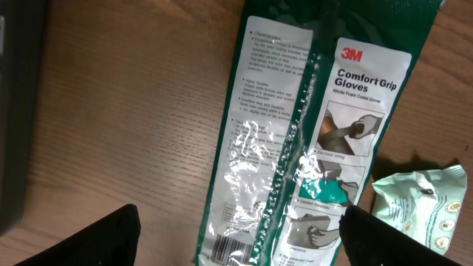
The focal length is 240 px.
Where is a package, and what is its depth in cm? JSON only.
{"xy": [327, 52], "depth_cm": 17.7}
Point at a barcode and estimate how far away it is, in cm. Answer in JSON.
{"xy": [230, 251], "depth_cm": 22.9}
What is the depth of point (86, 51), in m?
0.198
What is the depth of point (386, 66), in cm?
18.0
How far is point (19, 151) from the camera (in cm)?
20.9
